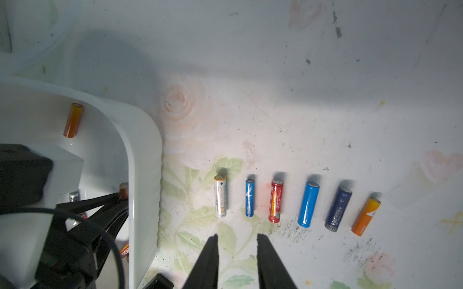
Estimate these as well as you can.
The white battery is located 10.2 cm from the end effector's fingertips.
